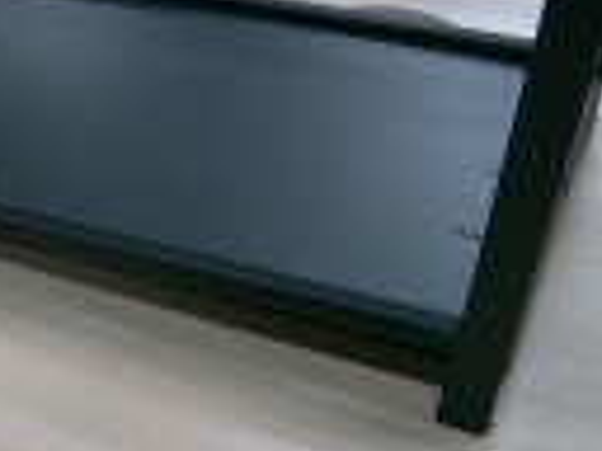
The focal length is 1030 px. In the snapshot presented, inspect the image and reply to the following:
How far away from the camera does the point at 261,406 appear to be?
0.900ft

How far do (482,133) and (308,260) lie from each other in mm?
131

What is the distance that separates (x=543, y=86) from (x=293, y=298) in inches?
3.67

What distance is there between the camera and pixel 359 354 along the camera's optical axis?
11.96 inches

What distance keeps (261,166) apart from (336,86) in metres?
0.094

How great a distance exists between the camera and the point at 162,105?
1.389 ft

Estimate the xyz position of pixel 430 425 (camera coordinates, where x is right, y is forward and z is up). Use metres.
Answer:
(0.033, 0.280, -0.053)

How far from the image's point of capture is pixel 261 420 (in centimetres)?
27.0

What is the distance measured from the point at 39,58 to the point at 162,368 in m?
0.228

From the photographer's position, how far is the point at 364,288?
0.315 m

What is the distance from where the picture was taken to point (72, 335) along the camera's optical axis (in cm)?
29.1

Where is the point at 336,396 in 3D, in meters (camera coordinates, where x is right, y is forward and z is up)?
(0.009, 0.284, -0.047)

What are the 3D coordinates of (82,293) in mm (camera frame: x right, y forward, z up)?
(-68, 313, -21)

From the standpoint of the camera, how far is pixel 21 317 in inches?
11.65

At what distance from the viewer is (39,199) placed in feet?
1.117

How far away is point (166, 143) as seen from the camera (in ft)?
1.288
